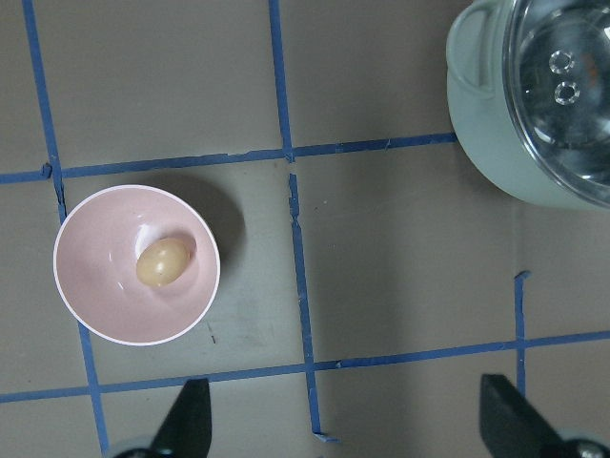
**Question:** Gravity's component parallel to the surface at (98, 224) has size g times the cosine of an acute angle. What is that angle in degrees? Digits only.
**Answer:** 28

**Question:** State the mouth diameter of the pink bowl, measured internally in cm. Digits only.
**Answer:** 14.2

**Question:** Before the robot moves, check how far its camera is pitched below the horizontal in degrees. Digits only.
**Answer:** 81

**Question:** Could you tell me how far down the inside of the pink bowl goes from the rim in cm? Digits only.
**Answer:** 5.8

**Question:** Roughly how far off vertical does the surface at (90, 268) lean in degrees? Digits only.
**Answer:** 24

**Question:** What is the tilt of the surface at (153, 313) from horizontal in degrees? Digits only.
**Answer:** 60

